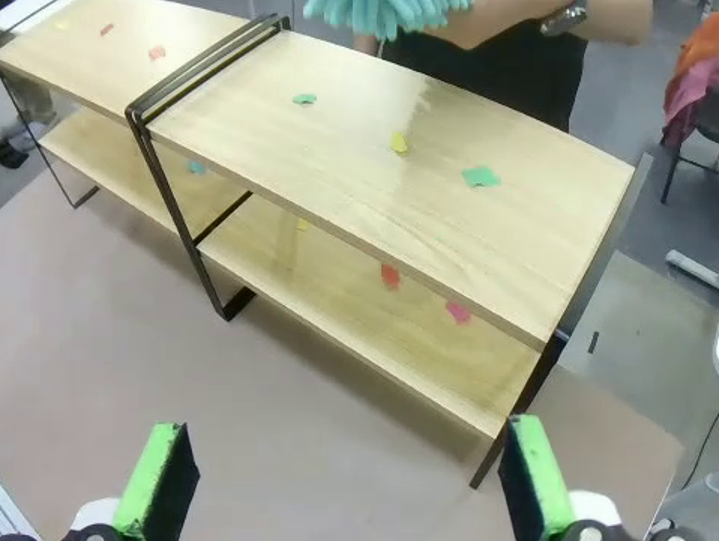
Query: How far are the spot at <691, 516> and the spot at <96, 430> from each other? [cm] Format: JSON
Result: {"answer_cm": 145.0}
Query: how far is the spot at <341, 35> from the spot at <607, 65> in real life
[cm] Format: JSON
Result: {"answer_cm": 143.0}
Query: Report the depth value at the spot at <607, 65>. [cm] Format: JSON
Result: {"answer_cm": 256.8}
Query: Need to know how much deeper the spot at <341, 35> is than the spot at <96, 430>. [cm] Format: JSON
Result: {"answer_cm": 203.0}
Query: Could you check which is nearer to the camera, the spot at <74, 257> or the spot at <691, 516>? Format: JSON
Result: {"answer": "spot at <74, 257>"}
Query: Along the camera's viewing axis, how much farther is the spot at <703, 404> than the spot at <243, 319>? [cm] Format: JSON
Result: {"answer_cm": 64.4}
Query: Estimate, in the real 3D scene, the distance from the spot at <243, 319> to the spot at <74, 257>. [cm] Format: JSON
Result: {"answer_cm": 33.7}
